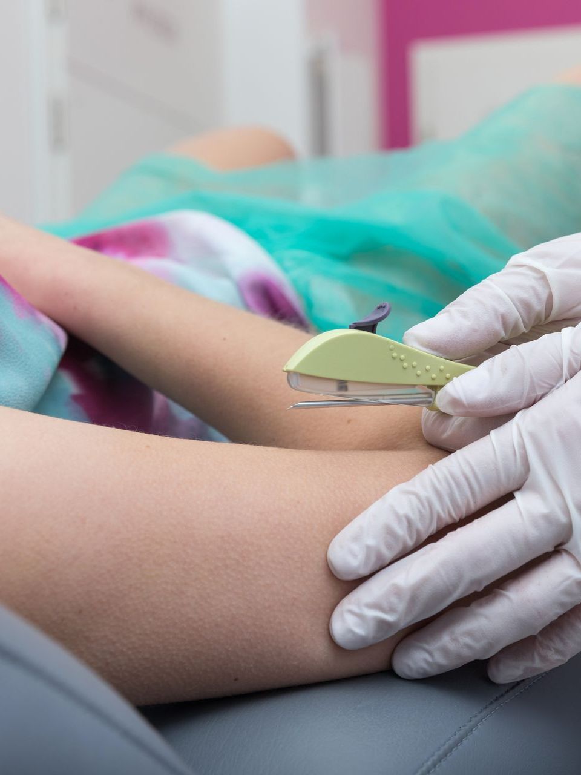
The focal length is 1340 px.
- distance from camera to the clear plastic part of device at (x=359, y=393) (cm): 44
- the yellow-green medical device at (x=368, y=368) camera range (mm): 437
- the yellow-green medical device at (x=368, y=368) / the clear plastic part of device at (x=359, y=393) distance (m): 0.01
